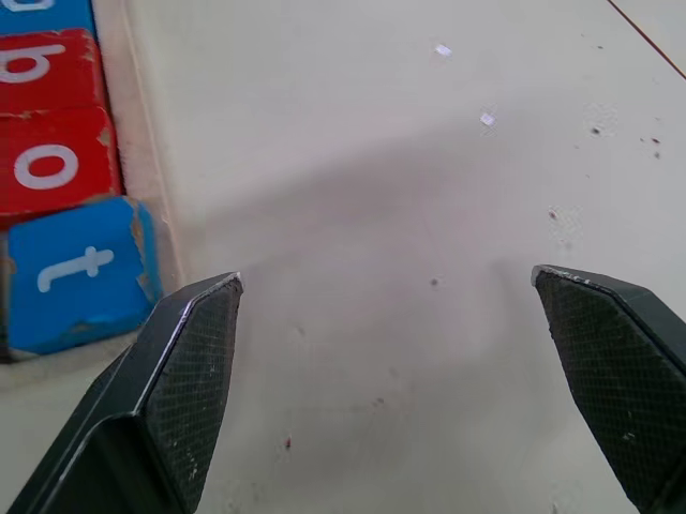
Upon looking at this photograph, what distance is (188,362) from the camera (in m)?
0.069

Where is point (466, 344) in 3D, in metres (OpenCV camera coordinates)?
(0.036, 0.025, 0.117)

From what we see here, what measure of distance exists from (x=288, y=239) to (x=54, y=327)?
0.201 feet

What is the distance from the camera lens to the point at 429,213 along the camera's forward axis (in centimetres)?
13.3

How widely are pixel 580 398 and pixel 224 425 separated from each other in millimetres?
79

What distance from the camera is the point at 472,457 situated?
104 millimetres

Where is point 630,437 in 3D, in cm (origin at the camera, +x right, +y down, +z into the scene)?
(4.9, 3.1, 6.9)

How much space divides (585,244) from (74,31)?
0.171 meters

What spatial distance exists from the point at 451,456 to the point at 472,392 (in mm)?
17

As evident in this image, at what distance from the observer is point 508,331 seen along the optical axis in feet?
0.389

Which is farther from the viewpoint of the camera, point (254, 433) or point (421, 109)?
point (421, 109)

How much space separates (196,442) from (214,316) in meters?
0.023

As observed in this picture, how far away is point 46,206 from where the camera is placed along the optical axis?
10.2cm

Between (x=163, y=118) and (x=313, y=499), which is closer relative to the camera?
(x=313, y=499)

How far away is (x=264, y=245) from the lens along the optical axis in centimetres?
12.1

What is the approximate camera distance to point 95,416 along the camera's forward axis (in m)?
0.057

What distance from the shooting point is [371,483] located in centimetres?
10.0

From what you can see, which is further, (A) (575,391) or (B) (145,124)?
(B) (145,124)

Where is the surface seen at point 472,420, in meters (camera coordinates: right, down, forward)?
(0.035, 0.043, 0.108)

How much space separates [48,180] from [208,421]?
7.6 cm

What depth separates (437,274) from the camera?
12.5 cm
